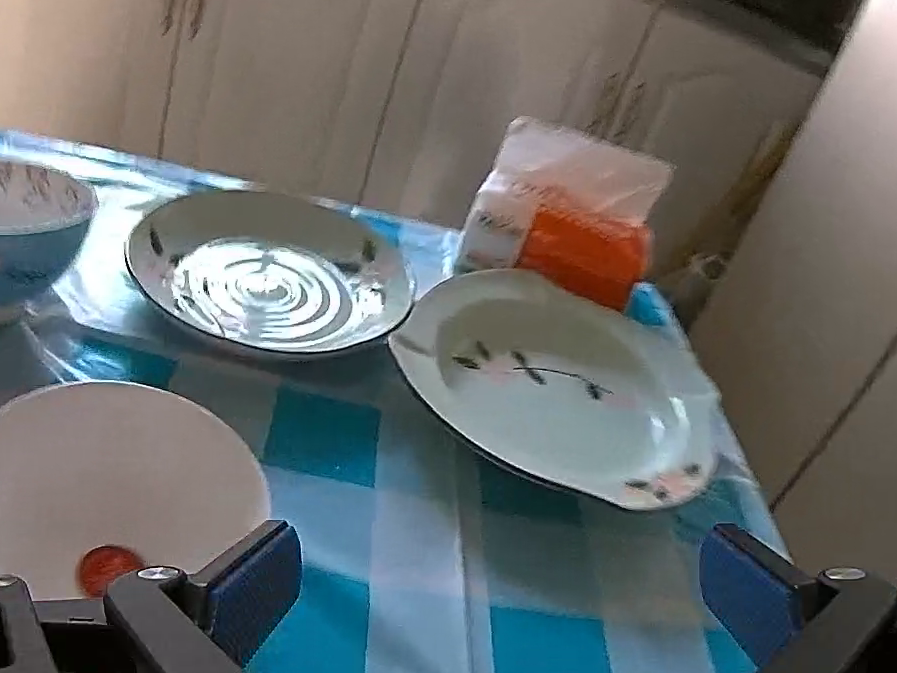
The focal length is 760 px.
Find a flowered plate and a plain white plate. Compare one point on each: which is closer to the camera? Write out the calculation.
Flowered plate: pixel (565, 391), depth: about 42.9 cm
Plain white plate: pixel (71, 472), depth: about 22.6 cm
Compare the depths: 22.6 < 42.9
Closer to the camera: plain white plate
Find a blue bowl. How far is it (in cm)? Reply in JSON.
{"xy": [26, 206], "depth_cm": 32.1}
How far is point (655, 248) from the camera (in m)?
1.430
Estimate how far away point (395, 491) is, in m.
0.328
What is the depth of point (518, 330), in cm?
44.4
